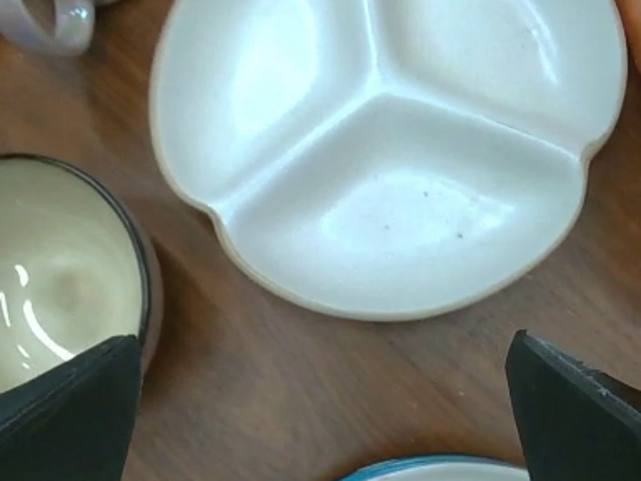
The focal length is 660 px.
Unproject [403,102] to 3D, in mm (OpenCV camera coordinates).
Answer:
(38, -62, 298)

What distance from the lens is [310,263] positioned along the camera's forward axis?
0.300 metres

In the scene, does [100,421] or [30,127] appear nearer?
[100,421]

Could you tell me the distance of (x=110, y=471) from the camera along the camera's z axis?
127 mm

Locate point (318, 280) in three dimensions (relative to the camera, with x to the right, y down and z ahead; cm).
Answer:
(-0.1, 1.8, 29.4)

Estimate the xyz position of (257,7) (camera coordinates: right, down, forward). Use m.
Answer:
(-0.031, -0.113, 0.324)

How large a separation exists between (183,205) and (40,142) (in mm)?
89

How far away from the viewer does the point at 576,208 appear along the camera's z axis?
0.278 meters

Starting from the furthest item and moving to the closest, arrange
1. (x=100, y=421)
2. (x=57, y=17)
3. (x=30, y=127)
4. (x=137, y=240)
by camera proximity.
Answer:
(x=30, y=127)
(x=57, y=17)
(x=137, y=240)
(x=100, y=421)

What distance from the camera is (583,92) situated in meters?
0.291

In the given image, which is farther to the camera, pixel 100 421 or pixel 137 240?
pixel 137 240

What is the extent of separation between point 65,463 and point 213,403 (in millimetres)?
222

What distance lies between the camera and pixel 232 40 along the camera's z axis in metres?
0.323

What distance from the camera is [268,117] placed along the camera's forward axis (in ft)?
1.045

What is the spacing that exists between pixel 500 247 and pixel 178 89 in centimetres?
16.6

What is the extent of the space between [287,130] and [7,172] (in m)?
0.126

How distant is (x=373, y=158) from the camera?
0.310m

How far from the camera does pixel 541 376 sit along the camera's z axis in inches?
4.86

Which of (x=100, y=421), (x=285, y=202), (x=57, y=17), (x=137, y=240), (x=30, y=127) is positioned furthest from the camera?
(x=30, y=127)

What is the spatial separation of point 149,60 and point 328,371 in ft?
0.623

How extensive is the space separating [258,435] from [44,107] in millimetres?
210

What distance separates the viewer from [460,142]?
0.299 meters
